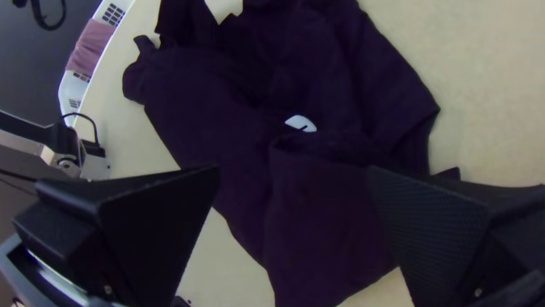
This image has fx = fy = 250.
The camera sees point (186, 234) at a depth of 8.4 centimeters.
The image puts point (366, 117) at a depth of 23.0 centimeters.
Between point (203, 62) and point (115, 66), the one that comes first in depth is point (203, 62).
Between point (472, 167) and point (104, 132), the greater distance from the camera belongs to point (104, 132).
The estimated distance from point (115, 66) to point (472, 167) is 69.7 centimeters.
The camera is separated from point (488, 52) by 17.9 centimeters.
